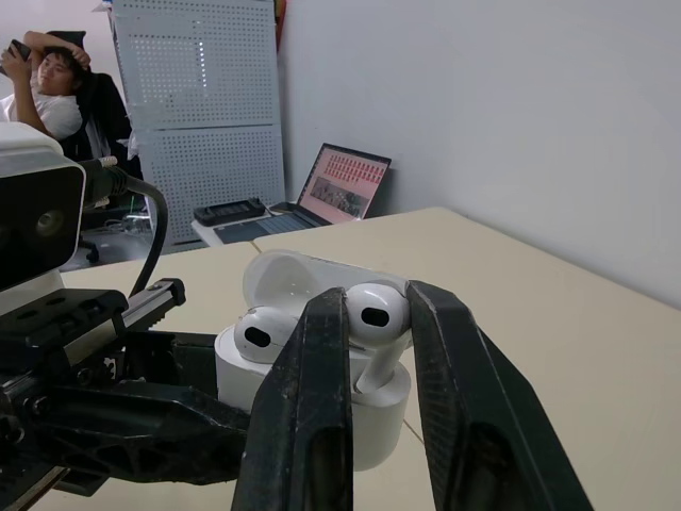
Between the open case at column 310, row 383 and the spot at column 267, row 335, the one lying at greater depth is the spot at column 267, row 335.
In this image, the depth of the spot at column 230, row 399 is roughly 0.110 m.
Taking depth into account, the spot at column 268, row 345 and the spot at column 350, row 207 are 0.947 m apart.
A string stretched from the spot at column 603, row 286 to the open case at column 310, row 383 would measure 0.617 m.
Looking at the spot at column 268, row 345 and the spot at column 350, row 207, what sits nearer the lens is the spot at column 268, row 345.
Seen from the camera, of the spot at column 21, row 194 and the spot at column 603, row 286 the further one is the spot at column 603, row 286.
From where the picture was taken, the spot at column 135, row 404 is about 0.106 m away.
